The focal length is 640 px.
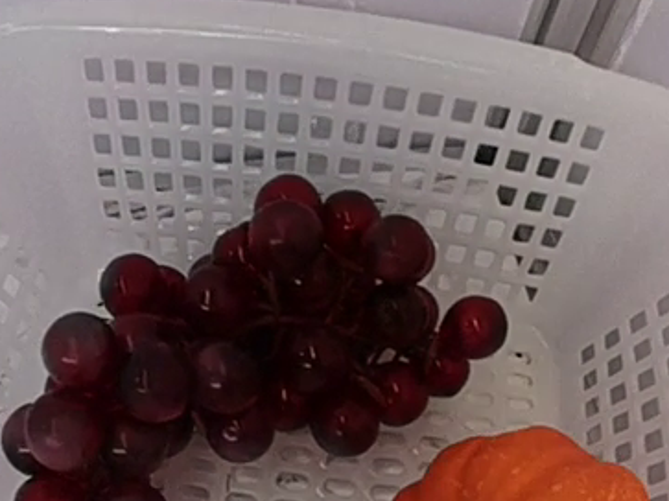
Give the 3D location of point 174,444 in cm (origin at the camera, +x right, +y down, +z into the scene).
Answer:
(-4.4, 5.3, 16.5)

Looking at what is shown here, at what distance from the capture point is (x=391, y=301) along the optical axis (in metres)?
0.186

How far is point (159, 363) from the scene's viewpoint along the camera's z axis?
152 millimetres

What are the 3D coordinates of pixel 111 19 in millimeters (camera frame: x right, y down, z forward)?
(-66, -69, 174)

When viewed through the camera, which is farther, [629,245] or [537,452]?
[629,245]

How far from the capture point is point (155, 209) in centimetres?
22.1

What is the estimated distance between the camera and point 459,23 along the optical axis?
0.249m

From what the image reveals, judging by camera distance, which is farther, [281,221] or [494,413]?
[494,413]

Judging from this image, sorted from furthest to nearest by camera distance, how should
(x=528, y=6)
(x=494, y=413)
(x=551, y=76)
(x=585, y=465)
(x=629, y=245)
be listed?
1. (x=528, y=6)
2. (x=494, y=413)
3. (x=629, y=245)
4. (x=551, y=76)
5. (x=585, y=465)

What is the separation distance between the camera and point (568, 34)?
0.240 metres

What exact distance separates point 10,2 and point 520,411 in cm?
24.5

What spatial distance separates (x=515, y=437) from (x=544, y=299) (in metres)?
0.092

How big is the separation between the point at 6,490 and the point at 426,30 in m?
0.198

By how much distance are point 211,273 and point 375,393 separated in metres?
0.059

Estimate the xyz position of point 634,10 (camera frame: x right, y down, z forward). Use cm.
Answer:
(11.6, -9.7, 21.9)

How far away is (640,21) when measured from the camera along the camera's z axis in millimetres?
221

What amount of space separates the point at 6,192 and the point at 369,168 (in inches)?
4.68

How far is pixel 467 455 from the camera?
151mm

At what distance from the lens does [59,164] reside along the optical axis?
0.203 m

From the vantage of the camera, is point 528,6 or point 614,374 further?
point 528,6

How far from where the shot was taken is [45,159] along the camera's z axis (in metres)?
0.199

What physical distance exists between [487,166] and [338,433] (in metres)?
0.093

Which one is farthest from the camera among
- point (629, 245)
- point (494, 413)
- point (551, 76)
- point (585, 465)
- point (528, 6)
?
point (528, 6)
